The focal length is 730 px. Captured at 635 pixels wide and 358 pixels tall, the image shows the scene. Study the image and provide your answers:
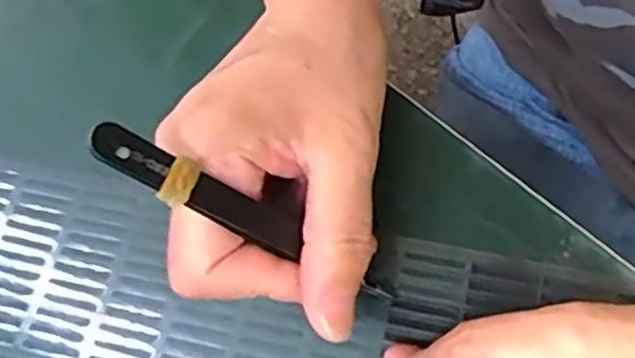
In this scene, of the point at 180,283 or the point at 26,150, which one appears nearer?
the point at 180,283

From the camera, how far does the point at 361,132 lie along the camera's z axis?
239 millimetres

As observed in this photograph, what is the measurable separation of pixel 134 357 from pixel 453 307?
117 millimetres

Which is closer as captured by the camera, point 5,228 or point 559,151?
point 5,228

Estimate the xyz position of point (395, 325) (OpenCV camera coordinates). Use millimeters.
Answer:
(29, 53, 265)

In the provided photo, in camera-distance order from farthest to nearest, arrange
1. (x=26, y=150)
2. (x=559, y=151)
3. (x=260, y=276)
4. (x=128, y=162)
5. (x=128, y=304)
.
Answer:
(x=559, y=151) > (x=26, y=150) > (x=128, y=304) > (x=260, y=276) > (x=128, y=162)

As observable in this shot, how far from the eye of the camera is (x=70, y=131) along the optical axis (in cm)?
32.2

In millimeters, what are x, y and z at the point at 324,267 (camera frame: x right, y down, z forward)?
(3, 27, 228)

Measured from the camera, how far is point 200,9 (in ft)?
1.080

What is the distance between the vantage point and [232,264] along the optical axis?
0.745ft

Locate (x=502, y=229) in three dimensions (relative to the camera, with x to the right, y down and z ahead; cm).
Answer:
(7.0, 1.9, 26.9)

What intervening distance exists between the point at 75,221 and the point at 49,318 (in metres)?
0.037

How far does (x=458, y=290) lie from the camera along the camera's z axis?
0.264 m

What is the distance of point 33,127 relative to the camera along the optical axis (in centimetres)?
32.6

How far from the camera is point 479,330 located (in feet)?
0.713

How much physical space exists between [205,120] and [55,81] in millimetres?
131

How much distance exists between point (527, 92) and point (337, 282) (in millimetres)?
265

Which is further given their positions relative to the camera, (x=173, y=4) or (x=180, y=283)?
(x=173, y=4)

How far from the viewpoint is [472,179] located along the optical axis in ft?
0.917

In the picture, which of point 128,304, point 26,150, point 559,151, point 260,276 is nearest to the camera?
point 260,276

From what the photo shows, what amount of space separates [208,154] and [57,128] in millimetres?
124

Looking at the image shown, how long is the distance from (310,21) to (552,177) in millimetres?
231

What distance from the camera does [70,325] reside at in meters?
0.293
